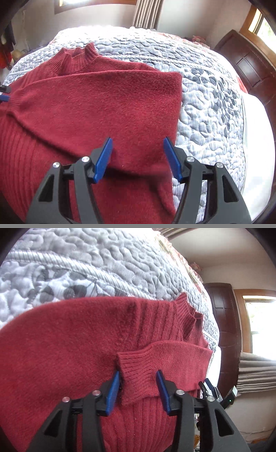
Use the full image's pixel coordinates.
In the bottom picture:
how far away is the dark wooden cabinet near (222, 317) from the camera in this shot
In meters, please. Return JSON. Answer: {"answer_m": 1.081}
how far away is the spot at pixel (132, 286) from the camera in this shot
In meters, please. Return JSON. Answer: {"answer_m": 0.139}
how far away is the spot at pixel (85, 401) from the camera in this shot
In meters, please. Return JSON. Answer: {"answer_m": 0.063}
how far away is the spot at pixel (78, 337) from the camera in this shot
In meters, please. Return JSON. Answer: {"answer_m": 0.095}
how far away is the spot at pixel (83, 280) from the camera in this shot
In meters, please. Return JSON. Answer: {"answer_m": 0.092}
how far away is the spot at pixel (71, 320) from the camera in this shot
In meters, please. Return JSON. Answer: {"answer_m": 0.087}
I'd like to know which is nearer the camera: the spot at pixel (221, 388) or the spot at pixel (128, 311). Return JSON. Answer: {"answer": "spot at pixel (128, 311)"}
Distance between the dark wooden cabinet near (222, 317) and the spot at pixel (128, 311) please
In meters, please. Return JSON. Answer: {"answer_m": 1.548}
